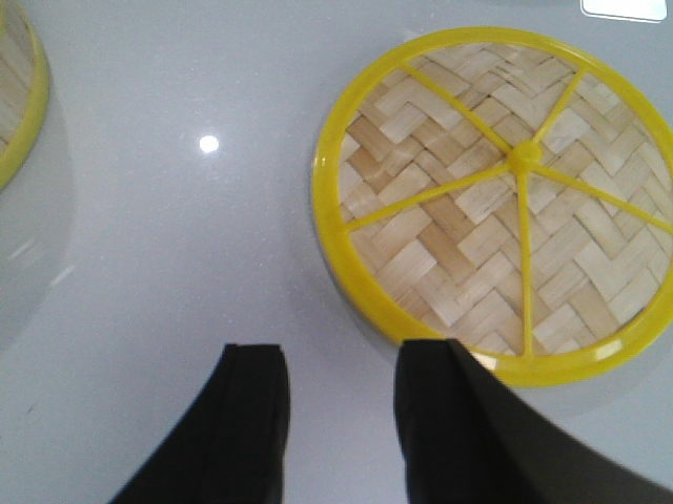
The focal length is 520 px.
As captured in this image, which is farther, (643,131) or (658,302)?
(643,131)

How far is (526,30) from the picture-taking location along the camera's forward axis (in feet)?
1.11

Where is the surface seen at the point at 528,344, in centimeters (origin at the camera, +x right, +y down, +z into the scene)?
(9.8, 5.3, 26.0)

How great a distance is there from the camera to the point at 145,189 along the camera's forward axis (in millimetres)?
309

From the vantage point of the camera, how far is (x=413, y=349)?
4.29 inches

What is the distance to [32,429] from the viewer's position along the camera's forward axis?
260mm

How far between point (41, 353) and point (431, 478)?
10.15 inches

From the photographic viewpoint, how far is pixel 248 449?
7.9 cm

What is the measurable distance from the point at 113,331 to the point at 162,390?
0.04 meters

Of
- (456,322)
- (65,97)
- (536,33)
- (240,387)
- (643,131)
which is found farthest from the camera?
(536,33)

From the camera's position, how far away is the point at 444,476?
0.258 ft

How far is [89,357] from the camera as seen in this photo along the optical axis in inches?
10.78

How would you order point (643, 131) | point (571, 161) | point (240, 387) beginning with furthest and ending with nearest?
point (643, 131)
point (571, 161)
point (240, 387)

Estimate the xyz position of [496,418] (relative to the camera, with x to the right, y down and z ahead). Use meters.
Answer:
(0.025, 0.028, 0.081)

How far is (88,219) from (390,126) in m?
0.18

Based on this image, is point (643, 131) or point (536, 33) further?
point (536, 33)

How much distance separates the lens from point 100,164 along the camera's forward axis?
314mm

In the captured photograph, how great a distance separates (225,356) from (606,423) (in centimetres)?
24.6

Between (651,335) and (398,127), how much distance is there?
0.17 m

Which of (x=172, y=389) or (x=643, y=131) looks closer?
(x=172, y=389)

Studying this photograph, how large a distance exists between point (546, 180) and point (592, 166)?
3.1 cm

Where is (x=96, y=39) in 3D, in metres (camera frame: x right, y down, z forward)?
(-0.157, -0.133, 0.346)

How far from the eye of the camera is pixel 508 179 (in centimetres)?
27.5
